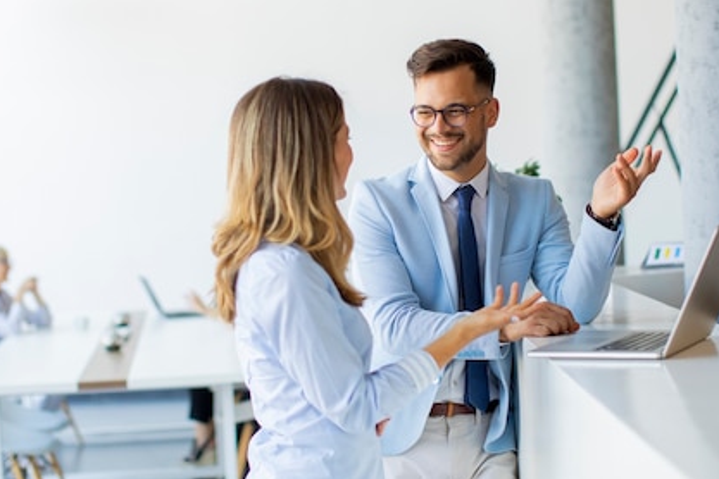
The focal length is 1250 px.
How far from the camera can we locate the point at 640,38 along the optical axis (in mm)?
9732

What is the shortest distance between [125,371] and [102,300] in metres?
3.97

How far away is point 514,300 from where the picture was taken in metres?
2.36

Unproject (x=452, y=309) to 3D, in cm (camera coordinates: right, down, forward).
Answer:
(20, 15, 273)

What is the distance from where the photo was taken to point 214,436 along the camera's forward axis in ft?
24.2

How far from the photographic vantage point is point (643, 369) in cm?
223

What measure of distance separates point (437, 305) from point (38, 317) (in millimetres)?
5647

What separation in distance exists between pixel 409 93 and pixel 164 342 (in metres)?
3.61

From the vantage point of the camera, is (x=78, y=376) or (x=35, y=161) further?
(x=35, y=161)

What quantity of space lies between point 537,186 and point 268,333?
3.27 feet

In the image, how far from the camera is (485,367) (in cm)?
272

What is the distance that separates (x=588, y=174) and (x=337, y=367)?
4459 millimetres

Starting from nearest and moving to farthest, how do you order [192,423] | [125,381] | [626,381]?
[626,381] → [125,381] → [192,423]

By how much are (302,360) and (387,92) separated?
7.77 meters

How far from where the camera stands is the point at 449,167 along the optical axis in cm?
277

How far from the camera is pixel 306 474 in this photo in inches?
84.5

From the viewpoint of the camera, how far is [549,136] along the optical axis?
6.51 metres

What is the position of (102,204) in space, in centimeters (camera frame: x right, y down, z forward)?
(-199, -27, 967)

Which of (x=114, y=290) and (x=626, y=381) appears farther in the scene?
(x=114, y=290)

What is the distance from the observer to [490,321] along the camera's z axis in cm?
228

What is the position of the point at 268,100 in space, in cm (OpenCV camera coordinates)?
(-16, -24, 214)

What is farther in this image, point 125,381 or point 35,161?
point 35,161

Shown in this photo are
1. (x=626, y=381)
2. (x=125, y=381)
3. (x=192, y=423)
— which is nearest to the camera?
(x=626, y=381)
